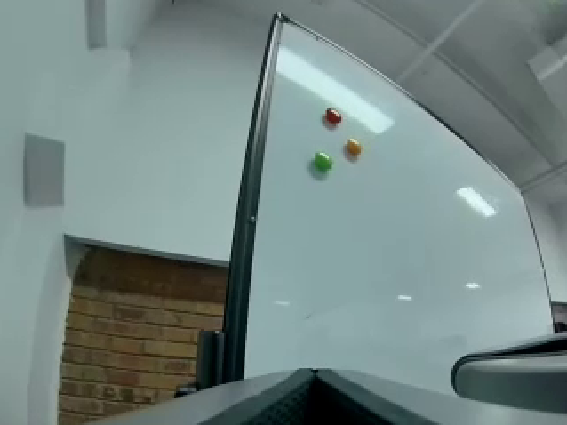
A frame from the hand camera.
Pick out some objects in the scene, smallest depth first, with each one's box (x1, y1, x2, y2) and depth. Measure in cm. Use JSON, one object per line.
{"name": "whiteboard", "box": [244, 18, 553, 395], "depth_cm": 37.5}
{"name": "ceiling light", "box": [276, 46, 395, 135], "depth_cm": 42.3}

